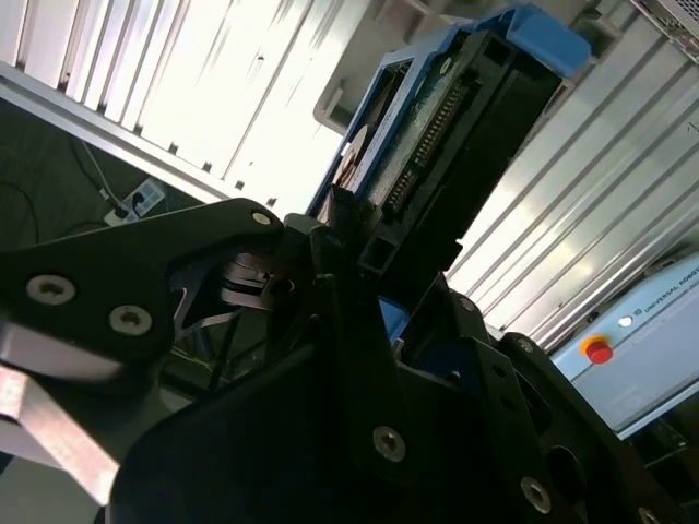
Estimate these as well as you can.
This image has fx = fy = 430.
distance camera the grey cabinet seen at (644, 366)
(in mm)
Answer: 590 millimetres
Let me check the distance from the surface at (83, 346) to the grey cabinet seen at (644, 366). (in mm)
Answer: 705 millimetres
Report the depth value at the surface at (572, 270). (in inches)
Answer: 21.6 inches
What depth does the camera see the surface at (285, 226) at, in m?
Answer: 0.120 metres
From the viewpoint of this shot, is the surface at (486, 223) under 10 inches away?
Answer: no
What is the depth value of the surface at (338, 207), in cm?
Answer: 14.4 centimetres
